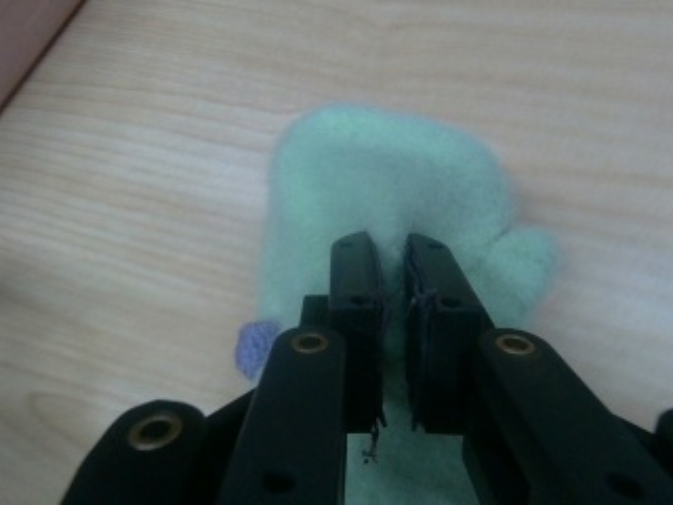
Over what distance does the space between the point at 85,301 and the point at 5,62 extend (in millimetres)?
123

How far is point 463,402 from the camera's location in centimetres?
7.3

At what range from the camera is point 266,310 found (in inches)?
5.44

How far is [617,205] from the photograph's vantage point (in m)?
0.143

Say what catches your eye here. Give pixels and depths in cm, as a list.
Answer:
- green mitten [379,177]: 10.2 cm

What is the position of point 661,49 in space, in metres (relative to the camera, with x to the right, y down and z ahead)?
(0.117, -0.073, 0.162)

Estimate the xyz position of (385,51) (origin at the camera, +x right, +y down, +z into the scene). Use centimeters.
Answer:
(2.0, -8.1, 18.3)

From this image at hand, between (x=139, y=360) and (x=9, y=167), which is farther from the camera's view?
(x=9, y=167)

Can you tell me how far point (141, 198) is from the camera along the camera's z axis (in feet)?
0.576

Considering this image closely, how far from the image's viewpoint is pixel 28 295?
167 mm

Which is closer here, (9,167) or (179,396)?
(179,396)

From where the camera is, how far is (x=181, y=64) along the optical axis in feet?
0.657

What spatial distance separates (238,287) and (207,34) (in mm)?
123

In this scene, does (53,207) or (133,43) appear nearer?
(53,207)

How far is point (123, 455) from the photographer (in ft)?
0.159

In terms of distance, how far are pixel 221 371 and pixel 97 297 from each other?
5.6 centimetres

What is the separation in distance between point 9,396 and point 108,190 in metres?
0.080

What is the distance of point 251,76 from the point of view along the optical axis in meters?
0.190
